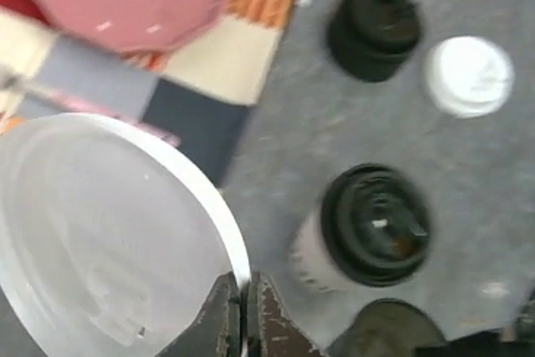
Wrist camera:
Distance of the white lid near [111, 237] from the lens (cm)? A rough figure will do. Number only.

16

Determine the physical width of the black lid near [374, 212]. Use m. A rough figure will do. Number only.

0.08

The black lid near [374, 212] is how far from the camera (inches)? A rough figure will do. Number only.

16

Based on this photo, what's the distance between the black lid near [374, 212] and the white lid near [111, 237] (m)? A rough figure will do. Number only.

0.26

